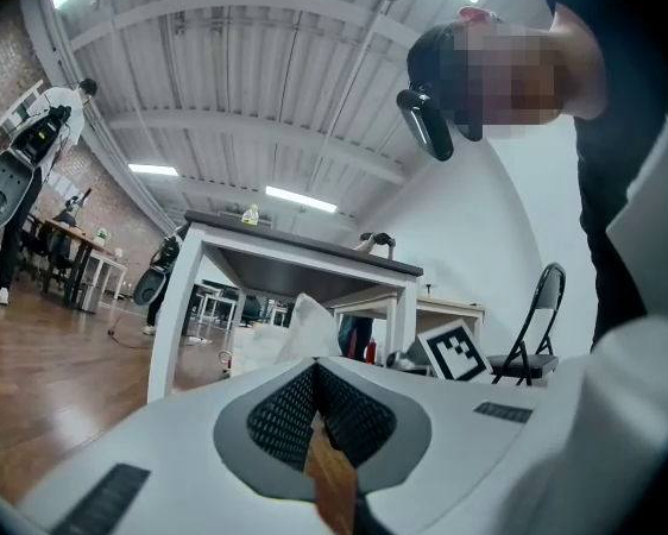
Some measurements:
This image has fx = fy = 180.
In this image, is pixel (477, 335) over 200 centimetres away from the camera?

nope

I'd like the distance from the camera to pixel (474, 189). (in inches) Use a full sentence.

The camera is separated from pixel (474, 189) by 62.0 inches.

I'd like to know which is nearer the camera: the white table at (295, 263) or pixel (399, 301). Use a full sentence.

Checking the white table at (295, 263) against pixel (399, 301), the one with less depth is the white table at (295, 263).

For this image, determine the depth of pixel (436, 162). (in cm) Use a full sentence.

The distance from the camera to pixel (436, 162) is 210.7 centimetres.

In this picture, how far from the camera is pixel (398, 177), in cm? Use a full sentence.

From where the picture was taken, pixel (398, 177) is about 259.6 centimetres away.

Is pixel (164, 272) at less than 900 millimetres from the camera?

nope

